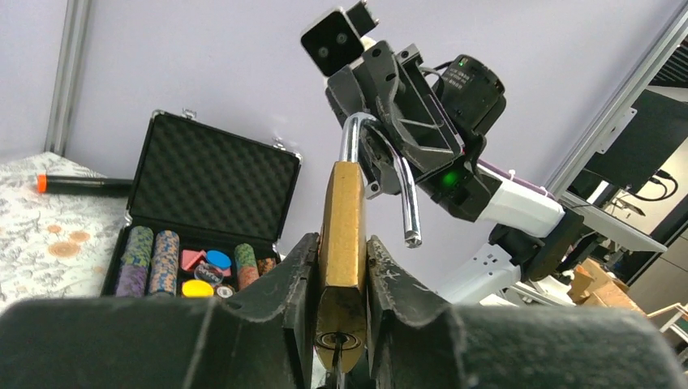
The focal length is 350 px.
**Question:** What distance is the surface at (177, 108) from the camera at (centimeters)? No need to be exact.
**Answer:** 75 centimeters from the camera.

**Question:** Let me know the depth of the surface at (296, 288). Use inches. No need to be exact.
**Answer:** About 3 inches.

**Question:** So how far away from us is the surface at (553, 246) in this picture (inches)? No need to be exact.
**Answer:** The camera is 20 inches from the surface at (553, 246).

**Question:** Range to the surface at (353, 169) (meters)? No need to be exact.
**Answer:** The camera is 0.13 meters from the surface at (353, 169).

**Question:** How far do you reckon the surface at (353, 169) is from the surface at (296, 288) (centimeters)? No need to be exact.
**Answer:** Around 6 centimeters.

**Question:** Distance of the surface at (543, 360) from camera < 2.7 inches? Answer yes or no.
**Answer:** yes

